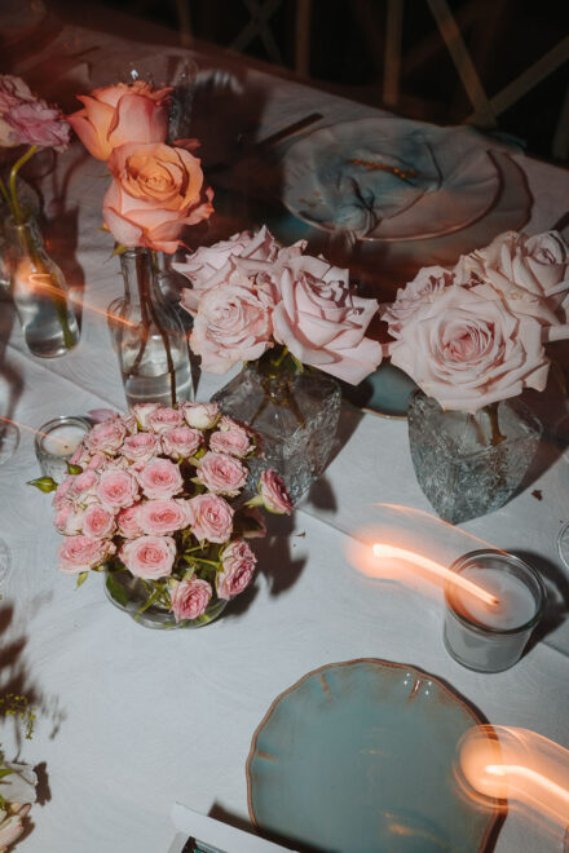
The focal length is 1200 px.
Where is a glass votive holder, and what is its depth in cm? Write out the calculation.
Location: (492, 621)
Edge pixels: (476, 671), (506, 553)
Apparent span = √((506 - 476)² + (671 - 553)²) = 122 px
Real span ≈ 9.5 cm
Depth = focal length × real span / apparent span = 1200 × 9.5 / 122 = 93.4 cm
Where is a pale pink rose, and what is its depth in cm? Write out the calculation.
Location: (471, 349)
Edge pixels: (391, 344), (546, 358)
Apparent span = √((546 - 391)² + (358 - 344)²) = 156 px
Real span ≈ 11.5 cm
Depth = focal length × real span / apparent span = 1200 × 11.5 / 156 = 88.5 cm
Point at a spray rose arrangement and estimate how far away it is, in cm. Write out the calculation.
Location: (164, 507)
Edge pixels: (32, 484), (289, 512)
Apparent span = √((289 - 32)² + (512 - 484)²) = 259 px
Real span ≈ 18.8 cm
Depth = focal length × real span / apparent span = 1200 × 18.8 / 259 = 87.1 cm
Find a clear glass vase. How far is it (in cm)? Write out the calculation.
Location: (149, 336)
Edge pixels: (129, 250), (163, 403)
Apparent span = √((163 - 129)² + (403 - 250)²) = 157 px
Real span ≈ 14.8 cm
Depth = focal length × real span / apparent span = 1200 × 14.8 / 157 = 113.1 cm
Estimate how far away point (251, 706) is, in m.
0.958
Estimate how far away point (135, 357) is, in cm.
115.2
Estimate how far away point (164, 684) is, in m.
0.971
